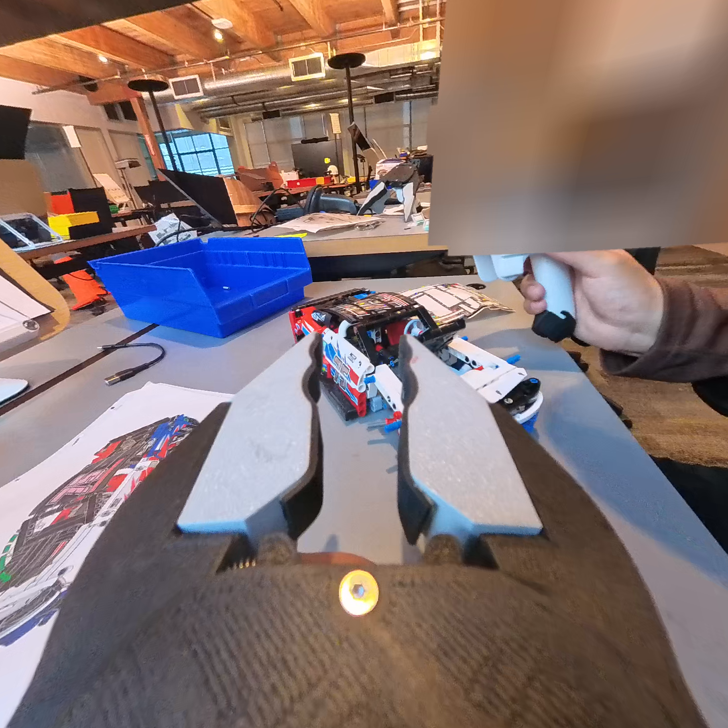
### In the actual world, the shiny sticker sheet seen at column 452, row 299 is how far from the grey table seen at column 227, row 357?
32.8 cm

### If I'm looking through this camera, how far away is pixel column 125, row 467?
24.6 cm

### From this vantage point, how far off is the partly built Lego race car seen at column 352, row 369?
27.2 cm

### I'm trying to tell which is farther from the camera, pixel column 702, row 674 or the grey table seen at column 227, row 357.
the grey table seen at column 227, row 357

### Between the partly built Lego race car seen at column 352, row 369 and the open instruction booklet seen at column 81, row 482, what's the distance?
21.8 cm

